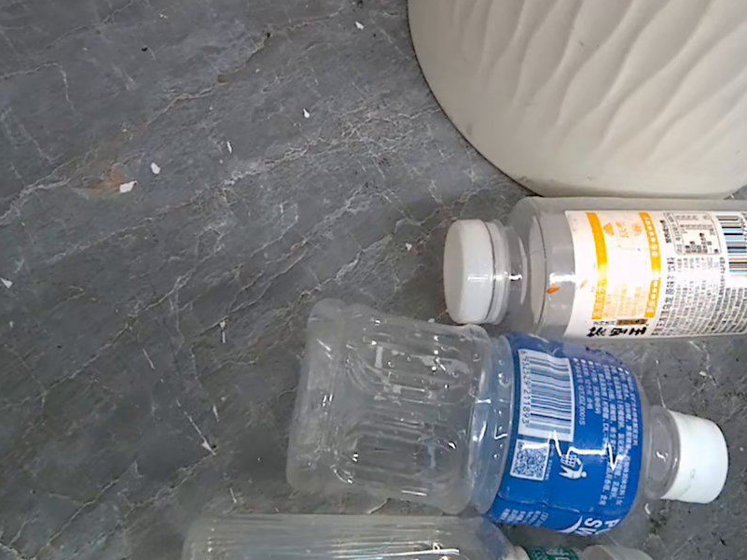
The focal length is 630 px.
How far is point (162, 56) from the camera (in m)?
0.30
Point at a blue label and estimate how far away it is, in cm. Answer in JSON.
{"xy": [573, 469], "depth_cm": 20.6}
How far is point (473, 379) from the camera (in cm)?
21.2
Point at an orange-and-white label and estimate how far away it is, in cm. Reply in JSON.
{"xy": [672, 272], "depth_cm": 24.4}
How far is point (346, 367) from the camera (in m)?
0.20
